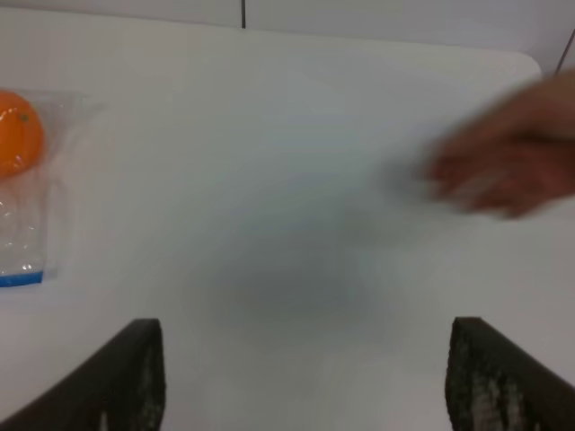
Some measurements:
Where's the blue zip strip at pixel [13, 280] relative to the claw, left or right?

Left

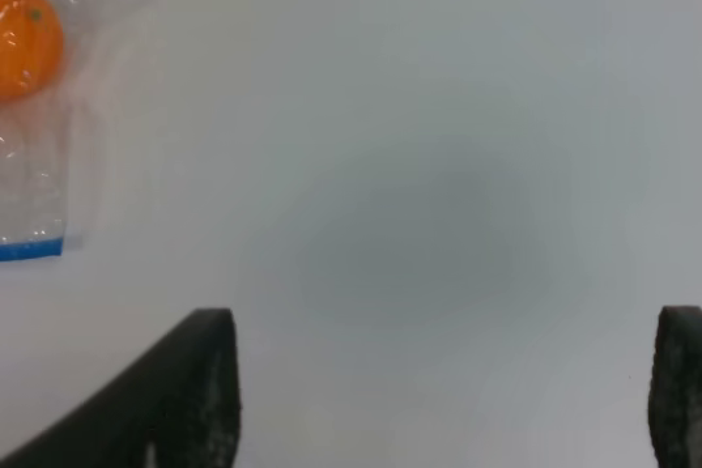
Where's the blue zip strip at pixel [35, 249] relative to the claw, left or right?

Left

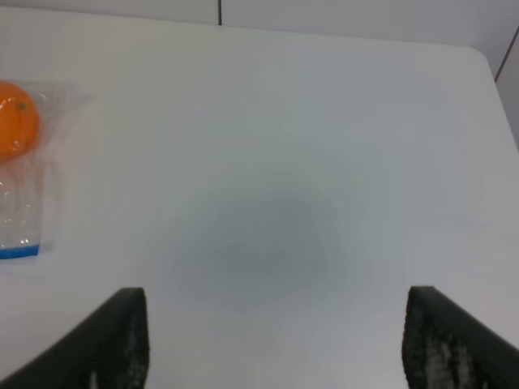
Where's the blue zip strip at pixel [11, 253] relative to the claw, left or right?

Left

